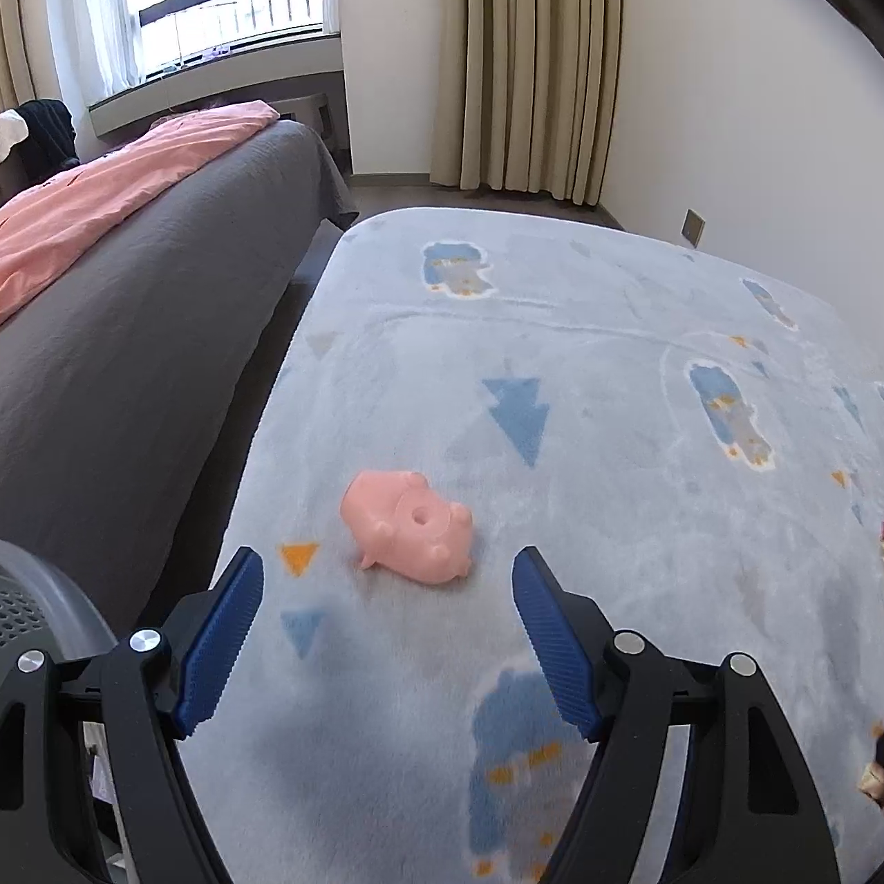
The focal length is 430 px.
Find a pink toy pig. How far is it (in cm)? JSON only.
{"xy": [410, 525], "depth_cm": 13.8}
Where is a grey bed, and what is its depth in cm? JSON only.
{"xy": [95, 373], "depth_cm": 31.1}
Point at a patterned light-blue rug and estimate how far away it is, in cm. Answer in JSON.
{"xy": [593, 373], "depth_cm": 21.5}
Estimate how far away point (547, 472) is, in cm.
17.9
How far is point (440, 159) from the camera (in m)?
1.389
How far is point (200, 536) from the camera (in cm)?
52.6
